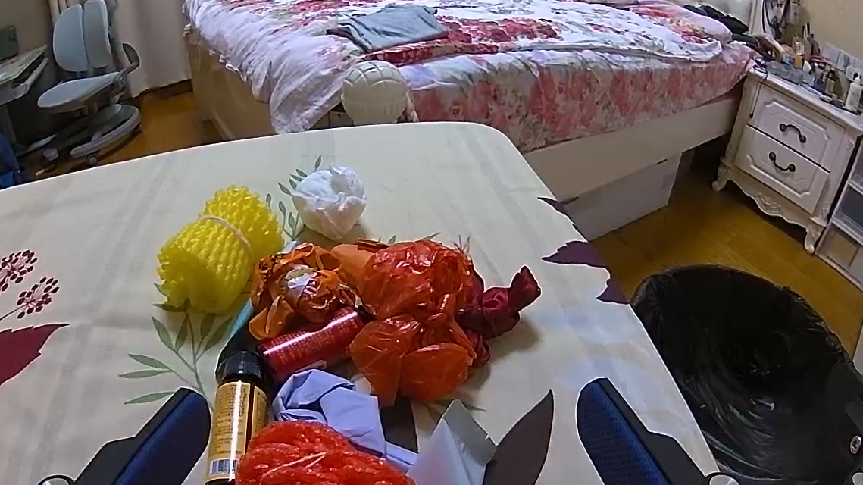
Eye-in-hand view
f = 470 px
Question: Which way should the brown bottle seen at column 235, row 427 be pushed to move it toward the middle of the photo, left or right?
[A] left [B] right
Answer: B

Question: To move the brown bottle seen at column 235, row 427 closer to the middle of the picture, which way would it have to go, left or right?
[A] right [B] left
Answer: A

